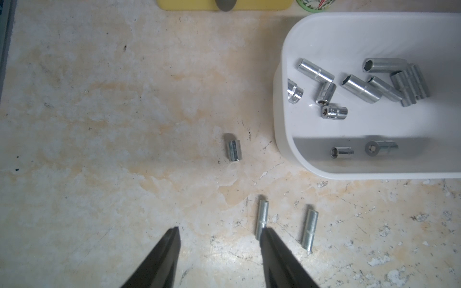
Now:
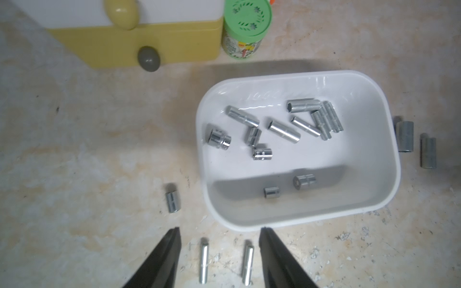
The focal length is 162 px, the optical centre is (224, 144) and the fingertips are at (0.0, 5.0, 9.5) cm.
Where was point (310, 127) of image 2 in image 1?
[391, 89]
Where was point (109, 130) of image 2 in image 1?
[172, 73]
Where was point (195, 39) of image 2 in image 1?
out of view
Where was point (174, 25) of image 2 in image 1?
out of view
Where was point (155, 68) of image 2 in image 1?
[229, 7]
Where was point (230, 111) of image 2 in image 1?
[302, 63]
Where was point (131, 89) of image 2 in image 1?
[198, 35]
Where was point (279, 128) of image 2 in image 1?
[357, 84]
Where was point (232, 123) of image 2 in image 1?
[301, 77]
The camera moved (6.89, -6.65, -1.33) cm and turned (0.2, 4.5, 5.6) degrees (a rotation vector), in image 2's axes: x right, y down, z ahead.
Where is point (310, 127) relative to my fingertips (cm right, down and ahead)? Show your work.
In image 1: (391, 89)
Lens distortion: small
Corrected for the turn = (391, 89) rotated by (-0.2, -4.5, -5.6) degrees = (361, 79)
Shift in x = 361 - 310 = 51 px
Pixels from centre = 361 - 224 = 137 px
Depth = (focal length * move right - pixels from centre * move ahead) / shift = (162 * 6.89 - 137 * (-1.33)) / 51 = (1116.18 - (-182.21)) / 51 = 1298.39 / 51 = 25.5 cm
Right of the camera: about 13.7 cm
Down from the camera: about -2.5 cm
Offset = (right, down, depth) - fingertips = (13.7, -2.5, 25.5) - (0.0, 5.0, 9.5) = (13.7, -7.5, 16.0) cm
Between the fingers? no
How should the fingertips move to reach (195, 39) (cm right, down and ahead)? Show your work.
In image 1: out of view, so can't triangulate
Estimated depth: about 20.9 cm
Right of the camera: about -3.7 cm
Down from the camera: about -12.7 cm
Offset = (right, down, depth) - fingertips = (-3.7, -12.7, 20.9) - (0.0, 5.0, 9.5) = (-3.7, -17.7, 11.4) cm
Between the fingers? no
